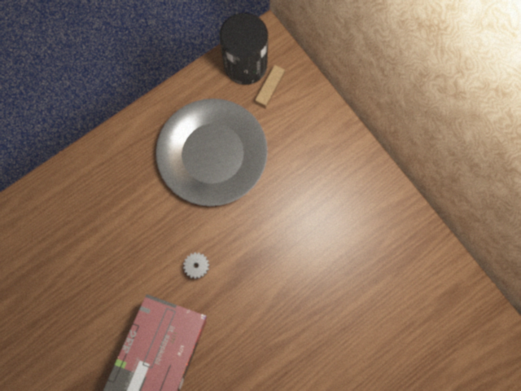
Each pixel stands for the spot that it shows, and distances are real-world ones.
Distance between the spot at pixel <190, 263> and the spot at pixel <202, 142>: 0.20 metres
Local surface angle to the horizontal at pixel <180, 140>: 23°
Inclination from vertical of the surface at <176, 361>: 76°
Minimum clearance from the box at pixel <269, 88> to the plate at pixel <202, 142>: 0.02 metres
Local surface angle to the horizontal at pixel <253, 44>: 0°
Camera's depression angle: 78°
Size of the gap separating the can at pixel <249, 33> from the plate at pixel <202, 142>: 0.04 metres
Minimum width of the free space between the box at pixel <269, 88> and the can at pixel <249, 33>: 0.01 metres
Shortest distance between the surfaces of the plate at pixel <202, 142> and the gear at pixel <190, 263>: 0.07 metres
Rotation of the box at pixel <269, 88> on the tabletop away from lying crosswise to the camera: 63°
